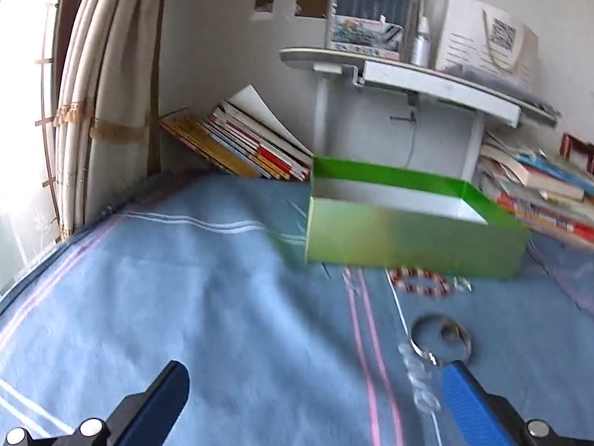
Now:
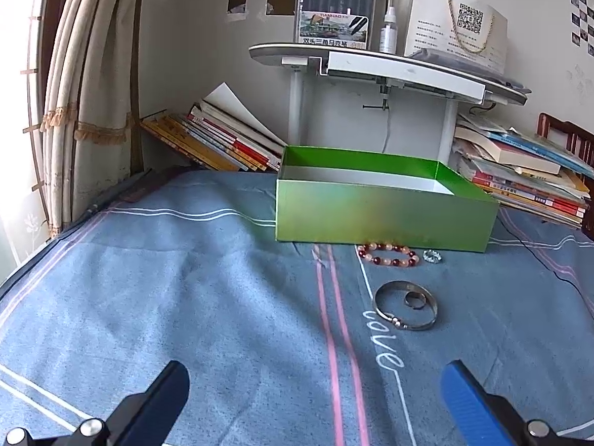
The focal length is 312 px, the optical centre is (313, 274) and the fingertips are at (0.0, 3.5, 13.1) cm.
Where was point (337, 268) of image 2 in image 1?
[370, 296]
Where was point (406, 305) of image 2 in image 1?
[441, 340]
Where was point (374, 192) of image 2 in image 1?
[407, 216]
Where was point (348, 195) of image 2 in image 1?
[381, 217]
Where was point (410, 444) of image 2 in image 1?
out of view
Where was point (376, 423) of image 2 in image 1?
out of view
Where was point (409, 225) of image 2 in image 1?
[439, 250]
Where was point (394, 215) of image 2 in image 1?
[425, 240]
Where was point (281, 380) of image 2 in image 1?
[320, 422]
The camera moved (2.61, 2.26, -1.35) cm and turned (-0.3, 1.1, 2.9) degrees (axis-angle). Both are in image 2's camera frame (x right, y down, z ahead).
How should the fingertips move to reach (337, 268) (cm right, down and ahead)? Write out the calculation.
In image 1: (370, 296)
Lens distortion: small
With the camera's turn undone = (370, 296) rotated by (0.3, -1.1, -2.9) degrees = (365, 292)
Disparity in x = 365 − 337 = 28 px
Pixels from centre = 365 − 313 = 52 px
Depth = (focal length × move right − pixels from centre × move ahead) ÷ disparity = (312 × 2.61 − 52 × (-1.35)) ÷ 28 = (814.32 − (-70.2)) ÷ 28 = 884.52 ÷ 28 = 31.6 cm
Right of the camera = (x − centre x) × depth ÷ focal length = (337 − 313) × 31.6 ÷ 312 = 2.4 cm
Down from the camera = (y − centre y) × depth ÷ focal length = (268 − 274) × 31.6 ÷ 312 = -0.6 cm
From the fingertips = (right, down, depth) − fingertips = (2.4, -0.6, 31.6) − (0.0, 3.5, 13.1) = (2.4, -4.1, 18.5) cm
Would closing now pinch that exact spot? no
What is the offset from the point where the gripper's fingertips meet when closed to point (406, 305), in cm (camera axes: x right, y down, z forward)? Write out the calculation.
In image 1: (441, 340)
Lens distortion: too large to triangulate
Estimated depth ≈ 26.8 cm
Right of the camera ≈ 8.3 cm
Down from the camera ≈ 2.7 cm
From the fingertips = (right, down, depth) − fingertips = (8.3, 2.7, 26.8) − (0.0, 3.5, 13.1) = (8.3, -0.8, 13.7) cm
Would closing now pinch that exact spot? no
